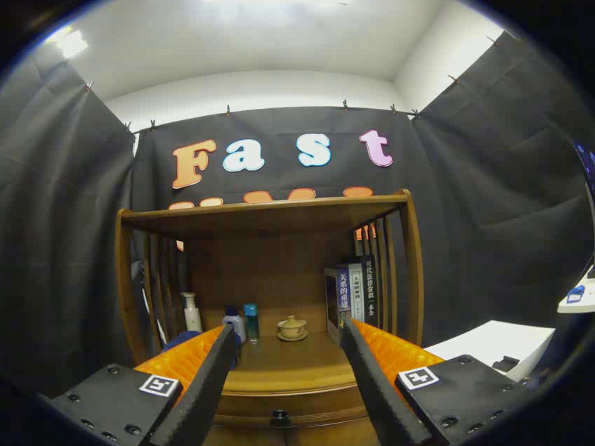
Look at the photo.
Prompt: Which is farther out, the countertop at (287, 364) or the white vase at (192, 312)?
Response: the white vase

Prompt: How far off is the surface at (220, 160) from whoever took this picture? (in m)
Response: 1.244 m

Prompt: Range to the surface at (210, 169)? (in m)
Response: 1.224 m

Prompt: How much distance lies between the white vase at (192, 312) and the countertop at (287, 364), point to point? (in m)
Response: 0.334 m

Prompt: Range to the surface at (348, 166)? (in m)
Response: 1.309 m

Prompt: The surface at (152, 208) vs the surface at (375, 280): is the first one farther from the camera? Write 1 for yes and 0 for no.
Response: 1

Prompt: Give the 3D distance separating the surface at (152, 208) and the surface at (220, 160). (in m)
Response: 0.522 m

